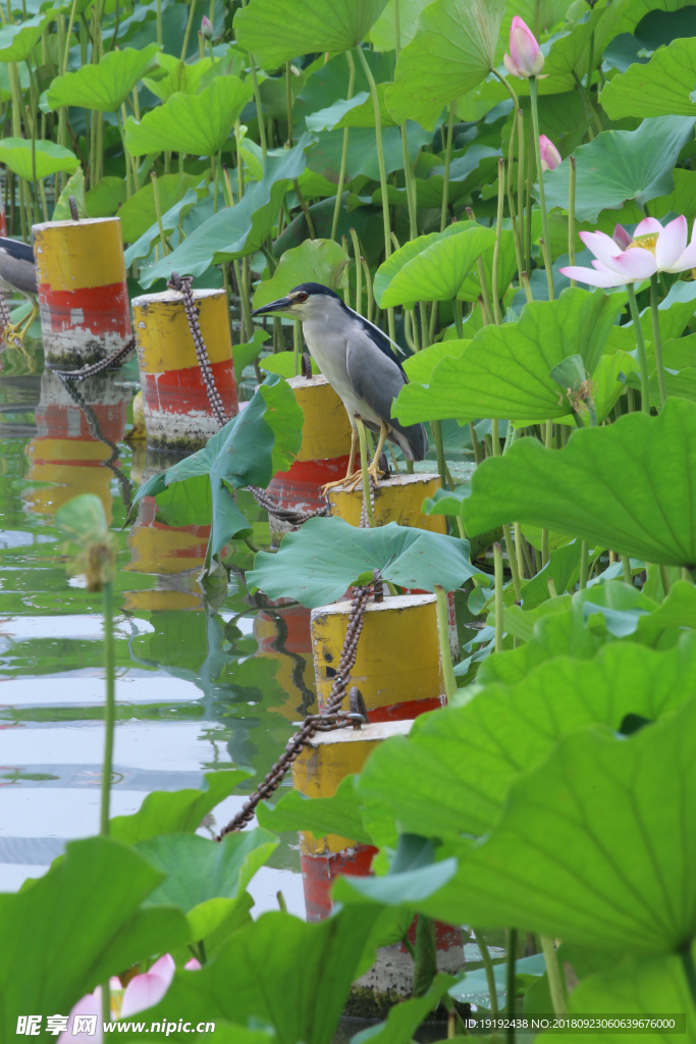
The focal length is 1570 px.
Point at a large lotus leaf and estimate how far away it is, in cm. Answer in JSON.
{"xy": [357, 556], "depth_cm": 296.9}
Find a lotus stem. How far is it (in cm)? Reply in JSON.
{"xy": [382, 173], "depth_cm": 423.1}
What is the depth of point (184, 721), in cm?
329.5
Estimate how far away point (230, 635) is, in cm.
378.0
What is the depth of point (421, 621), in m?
2.89
